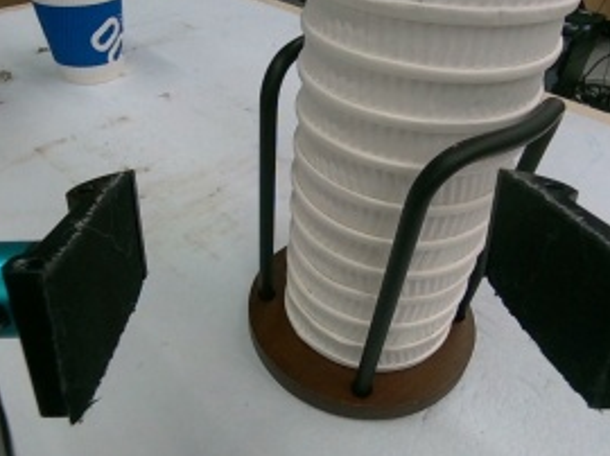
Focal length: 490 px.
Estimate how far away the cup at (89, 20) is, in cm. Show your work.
Physical size ~ 6.6 cm
Edges: (39, 20), (123, 20)
Size in pixels = 123 - 39 = 84 px
Depth = focal length * physical size / size in pixels = 490 * 6.6 / 84 = 38.5 cm
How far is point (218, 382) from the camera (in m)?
0.212
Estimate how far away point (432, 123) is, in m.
0.131
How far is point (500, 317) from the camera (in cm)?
24.4
